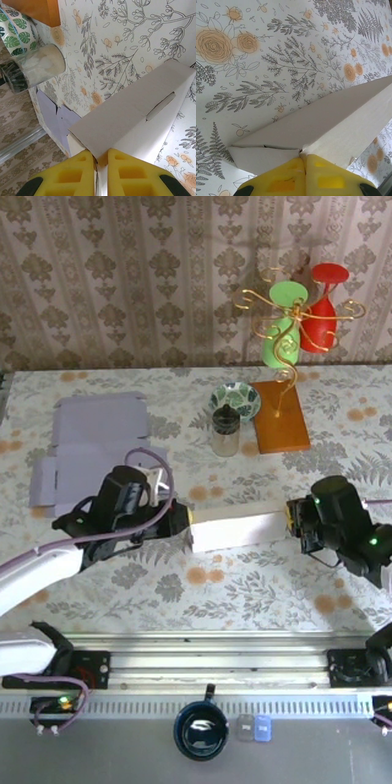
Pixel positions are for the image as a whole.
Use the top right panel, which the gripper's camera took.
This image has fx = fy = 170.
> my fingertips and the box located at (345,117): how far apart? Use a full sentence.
Right now, the box located at (345,117) is 0.050 metres from the gripper tips.
